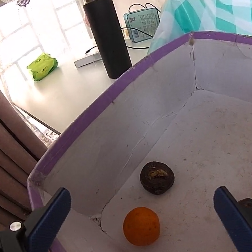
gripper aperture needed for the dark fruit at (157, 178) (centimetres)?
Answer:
Close to 4.1 centimetres.
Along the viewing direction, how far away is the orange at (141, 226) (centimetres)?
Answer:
Roughly 15.3 centimetres from the viewpoint.
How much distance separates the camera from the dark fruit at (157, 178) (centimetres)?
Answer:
Maybe 19.8 centimetres.
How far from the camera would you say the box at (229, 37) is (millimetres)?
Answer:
It's 211 millimetres away.
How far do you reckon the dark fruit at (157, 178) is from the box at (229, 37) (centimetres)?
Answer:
Close to 23.4 centimetres.
